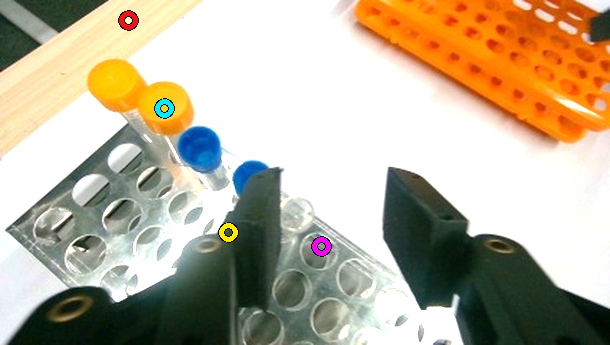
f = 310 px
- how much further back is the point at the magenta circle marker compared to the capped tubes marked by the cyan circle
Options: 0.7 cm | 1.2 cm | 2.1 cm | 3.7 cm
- 3.7 cm
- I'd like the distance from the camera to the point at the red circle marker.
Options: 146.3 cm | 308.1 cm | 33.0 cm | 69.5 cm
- 33.0 cm
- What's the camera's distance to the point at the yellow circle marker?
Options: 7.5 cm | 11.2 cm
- 7.5 cm
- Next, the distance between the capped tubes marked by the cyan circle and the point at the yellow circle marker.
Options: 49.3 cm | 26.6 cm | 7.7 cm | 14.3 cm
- 7.7 cm
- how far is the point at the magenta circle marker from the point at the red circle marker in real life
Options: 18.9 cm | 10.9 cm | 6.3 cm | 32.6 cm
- 32.6 cm
